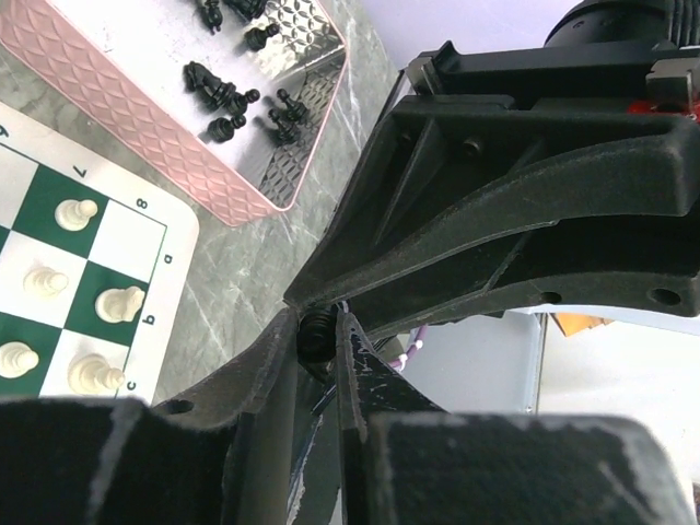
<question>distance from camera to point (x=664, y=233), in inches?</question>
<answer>About 5.4 in</answer>
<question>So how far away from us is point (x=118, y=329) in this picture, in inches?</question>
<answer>About 9.9 in</answer>
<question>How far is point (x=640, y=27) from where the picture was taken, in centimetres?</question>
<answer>About 14.4 cm</answer>
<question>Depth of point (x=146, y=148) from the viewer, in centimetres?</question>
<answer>About 26.4 cm</answer>
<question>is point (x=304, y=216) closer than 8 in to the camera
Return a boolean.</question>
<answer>False</answer>
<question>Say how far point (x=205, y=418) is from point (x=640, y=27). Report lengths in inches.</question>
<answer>About 6.4 in</answer>
